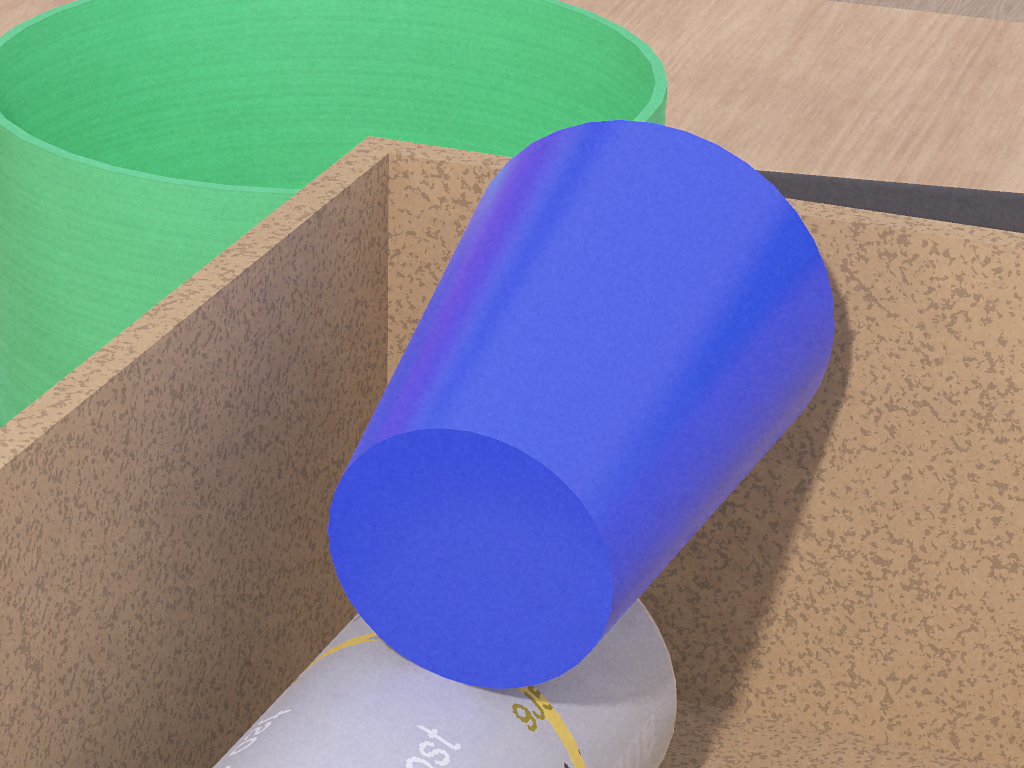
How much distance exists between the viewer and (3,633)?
66.9 centimetres

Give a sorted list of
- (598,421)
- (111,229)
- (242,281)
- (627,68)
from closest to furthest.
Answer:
(598,421), (242,281), (111,229), (627,68)

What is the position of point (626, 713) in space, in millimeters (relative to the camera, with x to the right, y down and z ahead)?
(22, 64, 733)

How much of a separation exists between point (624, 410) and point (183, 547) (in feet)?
0.333

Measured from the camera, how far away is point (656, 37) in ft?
4.151

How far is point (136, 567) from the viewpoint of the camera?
0.718 metres

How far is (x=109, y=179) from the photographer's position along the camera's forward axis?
2.843 feet

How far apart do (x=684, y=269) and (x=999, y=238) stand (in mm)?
83

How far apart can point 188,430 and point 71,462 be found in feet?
0.165

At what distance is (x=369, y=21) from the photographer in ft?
3.319

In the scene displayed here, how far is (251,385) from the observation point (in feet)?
2.482

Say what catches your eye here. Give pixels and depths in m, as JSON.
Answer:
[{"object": "cup", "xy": [578, 399], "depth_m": 0.683}]

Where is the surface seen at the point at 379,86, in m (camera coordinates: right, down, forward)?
(-0.035, -0.080, 1.018)

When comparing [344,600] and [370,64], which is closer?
[344,600]

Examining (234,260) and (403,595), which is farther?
(234,260)

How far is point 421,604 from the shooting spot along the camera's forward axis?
27.30 inches

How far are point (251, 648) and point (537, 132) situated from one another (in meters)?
0.261

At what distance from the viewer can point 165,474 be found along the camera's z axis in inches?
28.50
